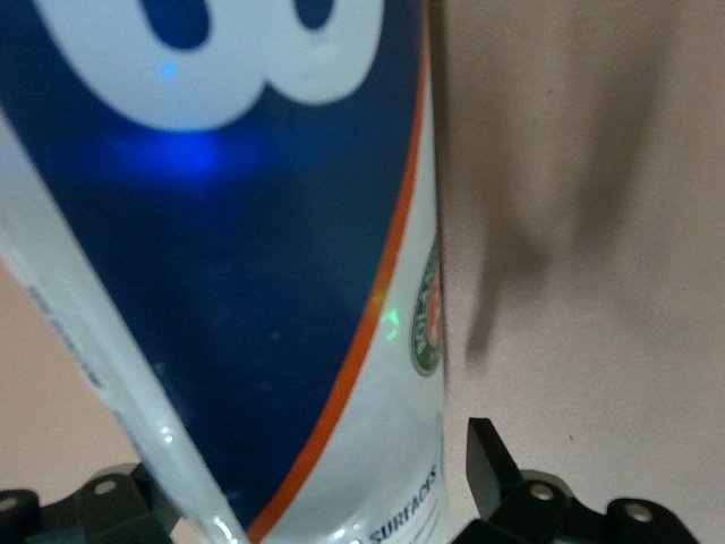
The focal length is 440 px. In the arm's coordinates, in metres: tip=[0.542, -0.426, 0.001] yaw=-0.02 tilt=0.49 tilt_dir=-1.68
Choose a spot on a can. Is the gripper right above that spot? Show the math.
Can: pixel (218, 192)
Spot straight below the gripper: (341, 414)
Offset right in the picture ≈ -0.009 m
Offset up in the picture ≈ 0.115 m
Picture right, in the arm's axes = (cos(yaw), sin(yaw)) = (cos(-0.02), sin(-0.02)) = (1.000, -0.020)
Picture up, in the arm's axes = (-sin(yaw), cos(yaw)) = (0.020, 1.000)
Move = offset right * picture right + offset up * picture up = -0.009 * (1.000, -0.020) + 0.115 * (0.020, 1.000) = (-0.007, 0.115) m
Goal = tip + move = (0.542, -0.426) + (-0.007, 0.115) = (0.535, -0.311) m
Distance to move = sqrt((-0.007)^2 + 0.115^2) = 0.115 m
Lined up (within 0.02 m)? 0.115 >= 0.02, so no
